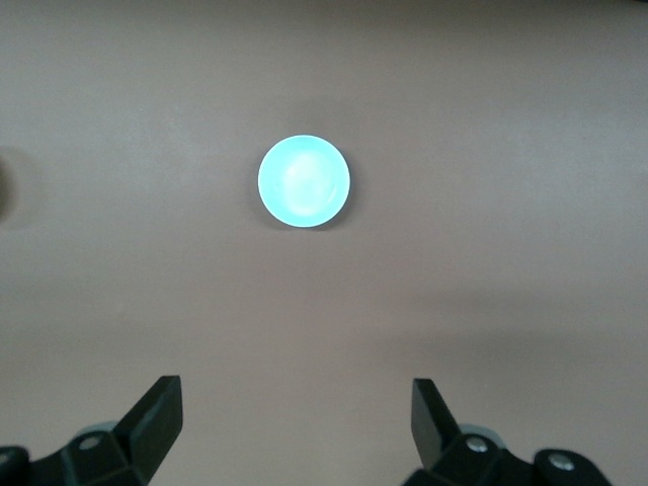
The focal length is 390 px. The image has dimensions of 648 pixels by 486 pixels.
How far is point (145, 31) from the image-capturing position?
1.767ft

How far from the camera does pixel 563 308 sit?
56.8cm

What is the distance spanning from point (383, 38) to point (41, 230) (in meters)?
0.562

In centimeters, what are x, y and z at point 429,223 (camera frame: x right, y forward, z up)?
(14.7, 55.9, 3.0)

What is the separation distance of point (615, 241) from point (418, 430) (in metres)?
0.572

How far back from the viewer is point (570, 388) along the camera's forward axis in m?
0.579

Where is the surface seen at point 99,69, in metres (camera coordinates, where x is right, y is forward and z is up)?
(-0.318, 0.544, 0.246)

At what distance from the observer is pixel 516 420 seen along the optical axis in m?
0.585

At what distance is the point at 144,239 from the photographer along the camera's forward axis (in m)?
0.567

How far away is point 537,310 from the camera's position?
0.569 m

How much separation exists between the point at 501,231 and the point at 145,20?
580 mm

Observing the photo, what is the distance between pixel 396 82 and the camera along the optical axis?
541mm

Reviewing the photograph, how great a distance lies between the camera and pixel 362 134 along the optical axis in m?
0.549

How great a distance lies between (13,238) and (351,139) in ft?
1.686

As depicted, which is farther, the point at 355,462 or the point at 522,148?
the point at 355,462

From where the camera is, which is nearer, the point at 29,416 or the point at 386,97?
the point at 386,97

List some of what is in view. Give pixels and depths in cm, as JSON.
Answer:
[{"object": "blue bowl", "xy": [303, 181], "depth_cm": 54.3}]
